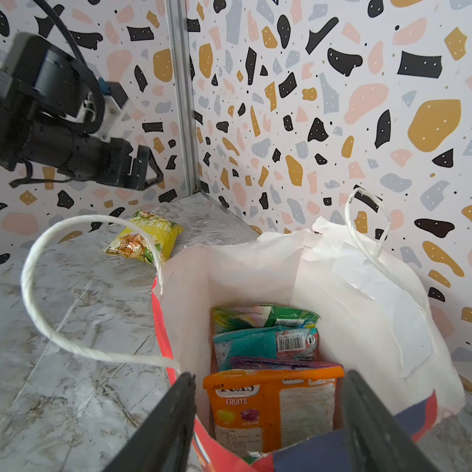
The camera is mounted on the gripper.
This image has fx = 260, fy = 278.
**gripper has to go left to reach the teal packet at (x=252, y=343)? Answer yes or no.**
Yes.

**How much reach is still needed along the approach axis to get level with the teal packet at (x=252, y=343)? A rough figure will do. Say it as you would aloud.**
Seventeen centimetres.

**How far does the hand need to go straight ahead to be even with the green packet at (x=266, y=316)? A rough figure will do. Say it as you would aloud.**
Nineteen centimetres.

